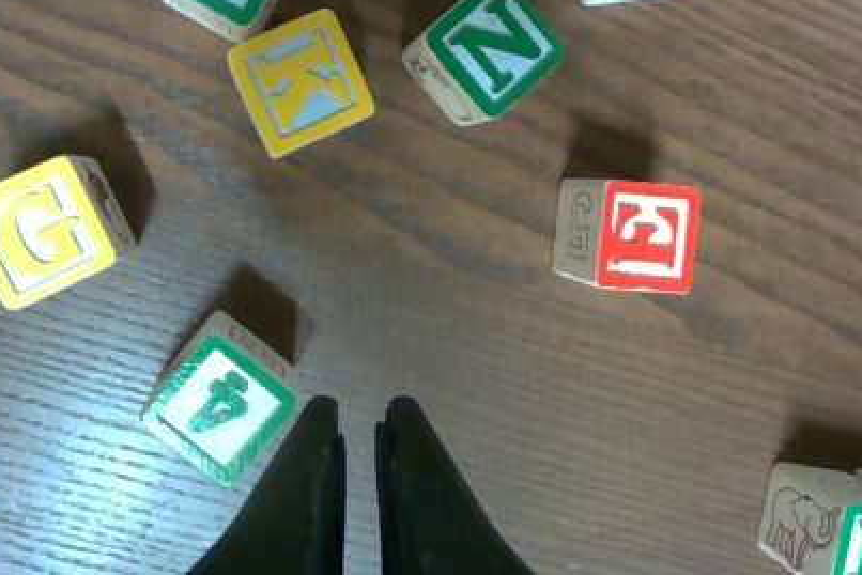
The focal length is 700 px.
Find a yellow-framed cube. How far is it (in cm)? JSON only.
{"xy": [43, 223], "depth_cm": 17.1}
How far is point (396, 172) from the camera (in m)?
0.213
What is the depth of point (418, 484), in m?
0.068
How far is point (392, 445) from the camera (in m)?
0.078
